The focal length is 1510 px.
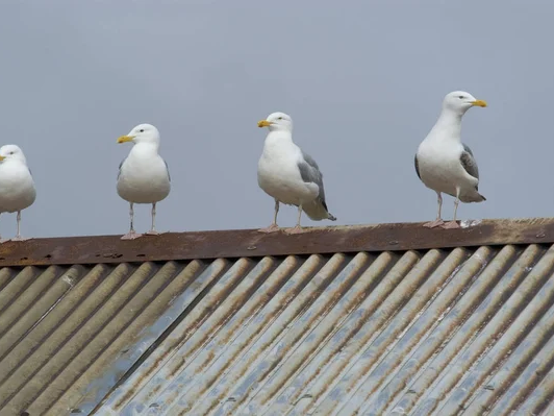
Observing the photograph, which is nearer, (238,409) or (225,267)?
(238,409)

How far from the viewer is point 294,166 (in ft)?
50.9

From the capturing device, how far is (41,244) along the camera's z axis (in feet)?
48.1

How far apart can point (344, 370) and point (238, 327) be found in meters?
1.33

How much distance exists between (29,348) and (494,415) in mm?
4453

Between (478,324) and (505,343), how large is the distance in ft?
1.50

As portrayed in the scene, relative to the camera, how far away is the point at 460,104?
14894 millimetres

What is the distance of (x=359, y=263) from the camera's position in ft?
42.2

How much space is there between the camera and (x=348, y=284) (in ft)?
41.2

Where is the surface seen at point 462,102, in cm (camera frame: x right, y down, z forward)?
(184, -104, 1493)

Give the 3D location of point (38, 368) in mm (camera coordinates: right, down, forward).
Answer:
(-1980, 1328, 12504)

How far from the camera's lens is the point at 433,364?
11034mm

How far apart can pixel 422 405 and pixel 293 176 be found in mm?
5287

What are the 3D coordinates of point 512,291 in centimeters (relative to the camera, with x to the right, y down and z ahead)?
(184, 65, 1176)

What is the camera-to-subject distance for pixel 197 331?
40.8 ft

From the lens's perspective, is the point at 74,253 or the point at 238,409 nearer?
the point at 238,409

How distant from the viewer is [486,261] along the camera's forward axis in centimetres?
1241

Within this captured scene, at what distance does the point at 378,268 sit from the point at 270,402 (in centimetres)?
205

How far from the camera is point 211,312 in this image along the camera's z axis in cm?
1272

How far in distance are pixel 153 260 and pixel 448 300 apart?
3.24m
